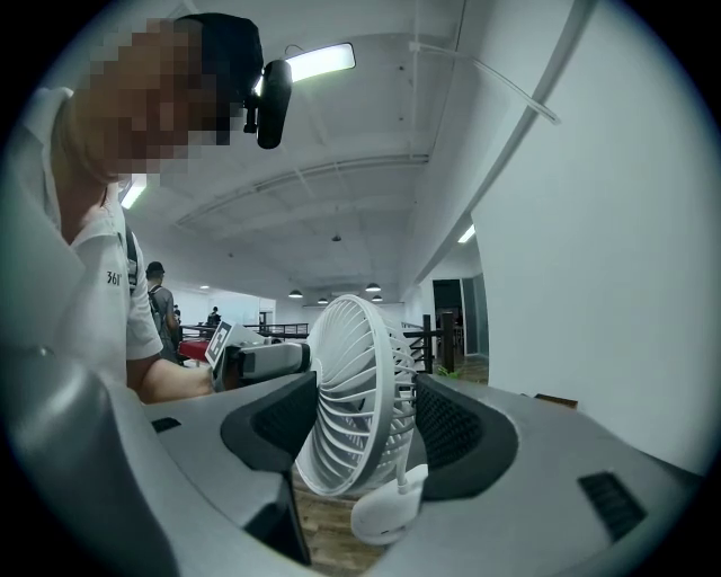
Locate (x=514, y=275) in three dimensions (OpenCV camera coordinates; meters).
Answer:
(0.930, -0.100, 0.852)

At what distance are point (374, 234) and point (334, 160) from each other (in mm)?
2479

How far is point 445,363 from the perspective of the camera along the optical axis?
2187 millimetres

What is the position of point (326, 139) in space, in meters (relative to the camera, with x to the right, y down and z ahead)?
(-0.483, -1.925, 1.690)

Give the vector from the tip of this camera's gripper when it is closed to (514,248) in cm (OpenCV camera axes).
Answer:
(92.4, -31.8, 71.8)

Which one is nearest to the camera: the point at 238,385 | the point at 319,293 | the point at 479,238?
the point at 238,385

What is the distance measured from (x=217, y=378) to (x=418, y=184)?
133.76 inches

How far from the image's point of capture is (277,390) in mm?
64

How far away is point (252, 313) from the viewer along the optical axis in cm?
481.1

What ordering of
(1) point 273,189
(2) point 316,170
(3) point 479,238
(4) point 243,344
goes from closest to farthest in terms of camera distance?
(4) point 243,344, (3) point 479,238, (2) point 316,170, (1) point 273,189

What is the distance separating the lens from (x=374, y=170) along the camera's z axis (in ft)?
7.73

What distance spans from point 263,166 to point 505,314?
10.763 ft

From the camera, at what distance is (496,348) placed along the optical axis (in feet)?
3.44

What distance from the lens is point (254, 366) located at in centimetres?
13.2

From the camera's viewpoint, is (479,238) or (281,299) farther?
(281,299)

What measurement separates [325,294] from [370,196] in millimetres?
3709

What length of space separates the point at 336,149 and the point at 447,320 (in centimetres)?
281.8

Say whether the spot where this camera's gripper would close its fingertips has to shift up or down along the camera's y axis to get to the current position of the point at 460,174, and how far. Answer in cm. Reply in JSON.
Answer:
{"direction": "up", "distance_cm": 113.2}

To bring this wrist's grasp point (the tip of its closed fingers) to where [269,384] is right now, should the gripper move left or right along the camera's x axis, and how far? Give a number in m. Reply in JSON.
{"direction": "left", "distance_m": 0.038}

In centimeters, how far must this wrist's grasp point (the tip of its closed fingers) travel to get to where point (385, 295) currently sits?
543.3

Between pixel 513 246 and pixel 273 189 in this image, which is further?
pixel 273 189

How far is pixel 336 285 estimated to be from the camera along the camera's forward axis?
227.21 inches

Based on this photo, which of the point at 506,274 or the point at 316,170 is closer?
the point at 506,274

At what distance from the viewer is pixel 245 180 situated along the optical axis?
2.09m

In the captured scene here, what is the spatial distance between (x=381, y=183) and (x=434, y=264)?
1.72m

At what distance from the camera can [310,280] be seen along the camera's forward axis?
5819 mm

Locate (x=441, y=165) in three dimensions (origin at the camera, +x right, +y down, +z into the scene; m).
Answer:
(0.895, -1.482, 1.618)
